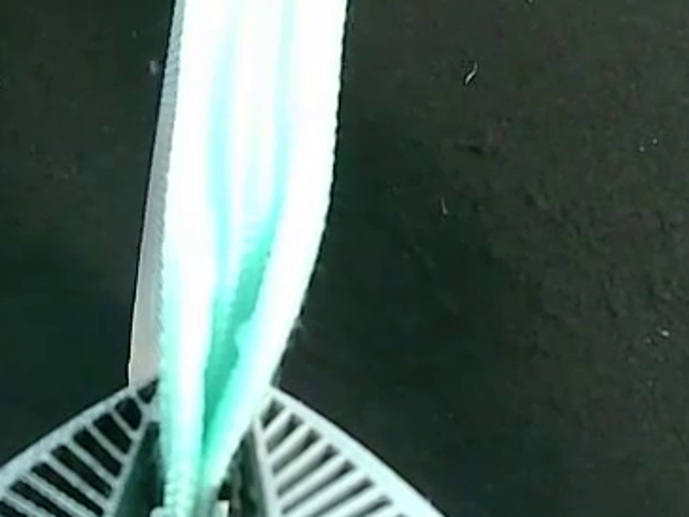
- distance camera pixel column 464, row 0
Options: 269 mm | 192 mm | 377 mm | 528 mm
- 377 mm
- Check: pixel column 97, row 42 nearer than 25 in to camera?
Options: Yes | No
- Yes
